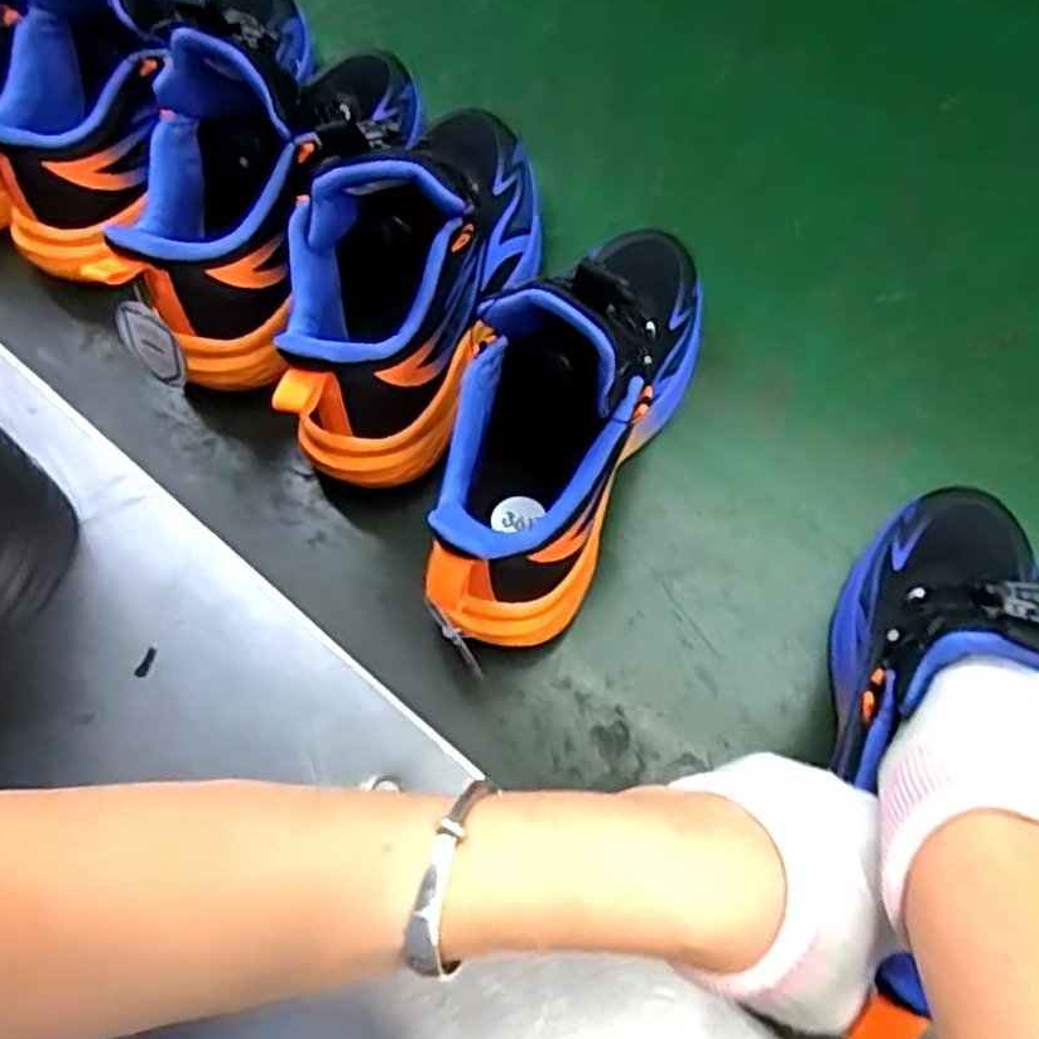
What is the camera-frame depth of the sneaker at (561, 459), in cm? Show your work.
Opposite edges: (627, 233), (507, 651)
True span across the view ≈ 20.3 cm
Span in pixels = √((627 - 507)² + (651 - 233)²) = 435 px
Focal length ≈ 880 px
Distance = focal length × true span / span in pixels = 880 × 20.3 / 435 = 41.1 cm
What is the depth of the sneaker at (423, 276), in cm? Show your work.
Opposite edges: (493, 115), (310, 466)
True span across the view ≈ 20.3 cm
Span in pixels = √((493 - 310)² + (466 - 115)²) = 396 px
Distance = focal length × true span / span in pixels = 880 × 20.3 / 396 = 45.1 cm
